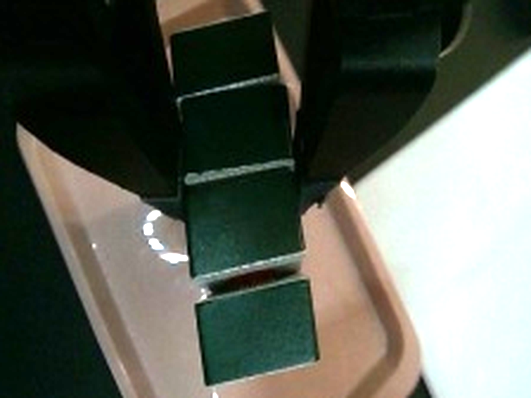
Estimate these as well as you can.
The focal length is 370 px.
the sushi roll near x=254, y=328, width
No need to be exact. 31 mm
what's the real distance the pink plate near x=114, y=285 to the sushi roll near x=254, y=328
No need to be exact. 149 mm
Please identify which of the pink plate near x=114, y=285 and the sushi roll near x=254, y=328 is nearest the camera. the sushi roll
